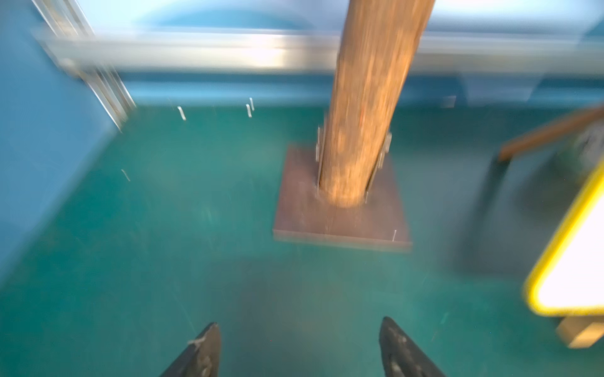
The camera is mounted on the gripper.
Say how far the tool tip is from the tree trunk near 363,114.
Options: 137 millimetres | 90 millimetres
137 millimetres
